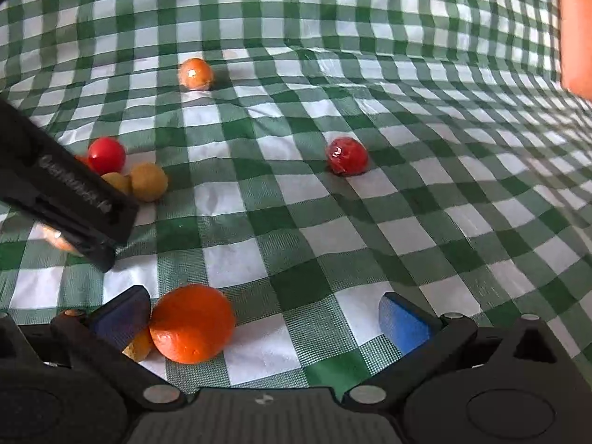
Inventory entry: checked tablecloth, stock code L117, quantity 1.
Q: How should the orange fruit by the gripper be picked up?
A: Close the fingers gently around its sides so that it isn't squashed.
Q: Range to the wrapped red fruit at (x=347, y=156)? Roughly is fine.
A: Approximately 26 centimeters.
Q: For a 1 centimeter opening, is the wrapped red fruit at (x=347, y=156) narrow enough? (Y/N)
A: N.
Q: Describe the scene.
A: Small round items that look like fruit, in orange, red and brown, are scattered over a checked green and white cloth. Dark gripper parts show along the bottom and left edges of the view.
Q: Report the depth value at the object at (x=197, y=74). Roughly is fine.
A: Approximately 36 centimeters.
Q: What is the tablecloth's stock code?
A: L117
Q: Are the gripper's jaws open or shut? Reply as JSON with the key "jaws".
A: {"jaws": "open"}
